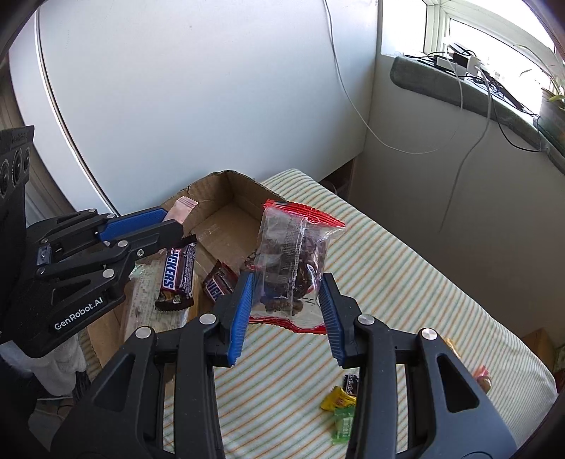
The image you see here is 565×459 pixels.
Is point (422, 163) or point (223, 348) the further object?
point (422, 163)

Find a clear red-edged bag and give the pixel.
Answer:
(293,261)

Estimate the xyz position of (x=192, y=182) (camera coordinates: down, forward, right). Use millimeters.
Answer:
(-57, 286, -129)

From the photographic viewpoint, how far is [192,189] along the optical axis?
259 mm

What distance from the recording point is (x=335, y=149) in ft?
1.65

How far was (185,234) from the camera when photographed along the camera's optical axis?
272 mm

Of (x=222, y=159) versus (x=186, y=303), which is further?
(x=222, y=159)

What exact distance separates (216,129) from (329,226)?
8.87 inches

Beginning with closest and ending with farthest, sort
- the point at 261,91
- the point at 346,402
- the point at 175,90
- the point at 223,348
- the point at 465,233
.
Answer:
the point at 223,348 → the point at 346,402 → the point at 175,90 → the point at 261,91 → the point at 465,233

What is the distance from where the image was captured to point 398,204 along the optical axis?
591 mm

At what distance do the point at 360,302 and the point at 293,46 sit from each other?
14.39 inches

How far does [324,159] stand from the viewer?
49.5cm

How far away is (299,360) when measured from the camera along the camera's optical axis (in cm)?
17.8

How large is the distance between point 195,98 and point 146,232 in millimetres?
185

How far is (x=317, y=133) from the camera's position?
1.381 ft

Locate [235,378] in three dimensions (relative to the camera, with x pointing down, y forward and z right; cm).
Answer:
(15.0, 16.6, -4.7)

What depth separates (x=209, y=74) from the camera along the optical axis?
0.21m

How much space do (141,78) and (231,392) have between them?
32.9cm
